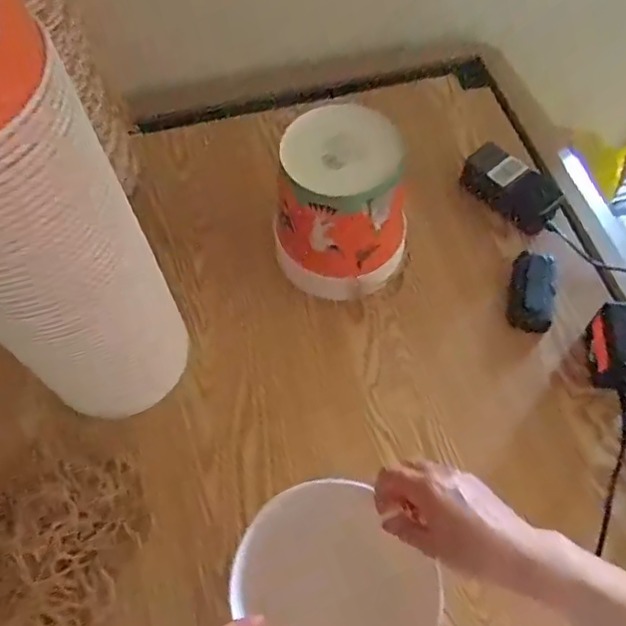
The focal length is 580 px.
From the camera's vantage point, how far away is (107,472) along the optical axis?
1.987ft

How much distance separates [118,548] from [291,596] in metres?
0.178

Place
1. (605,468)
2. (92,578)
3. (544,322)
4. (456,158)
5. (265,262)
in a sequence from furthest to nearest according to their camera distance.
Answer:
(456,158) > (265,262) > (544,322) > (605,468) > (92,578)

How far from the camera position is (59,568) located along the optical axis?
1.809ft

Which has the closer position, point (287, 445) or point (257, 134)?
point (287, 445)

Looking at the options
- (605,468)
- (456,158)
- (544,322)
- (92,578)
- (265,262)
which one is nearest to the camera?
(92,578)

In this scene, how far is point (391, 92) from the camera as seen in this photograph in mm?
940

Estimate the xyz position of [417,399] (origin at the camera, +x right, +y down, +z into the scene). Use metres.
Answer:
(0.121, 0.100, 0.671)

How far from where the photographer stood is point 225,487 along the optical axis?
0.620 meters

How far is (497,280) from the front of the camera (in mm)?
758

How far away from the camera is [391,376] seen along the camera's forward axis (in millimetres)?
685

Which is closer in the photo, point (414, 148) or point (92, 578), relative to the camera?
point (92, 578)

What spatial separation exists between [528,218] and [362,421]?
0.365m

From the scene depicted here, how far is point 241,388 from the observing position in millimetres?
677

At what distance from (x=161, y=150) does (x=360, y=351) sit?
0.432 metres

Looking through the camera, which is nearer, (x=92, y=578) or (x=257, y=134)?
(x=92, y=578)

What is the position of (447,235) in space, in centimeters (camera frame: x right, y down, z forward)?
(18.4, -10.6, 79.5)

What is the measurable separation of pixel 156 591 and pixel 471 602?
31.1cm

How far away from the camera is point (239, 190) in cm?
83.8

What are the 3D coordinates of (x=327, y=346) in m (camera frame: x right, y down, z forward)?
(0.018, 0.041, 0.703)

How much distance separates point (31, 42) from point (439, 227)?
567 millimetres

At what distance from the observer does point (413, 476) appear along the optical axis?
0.436 metres
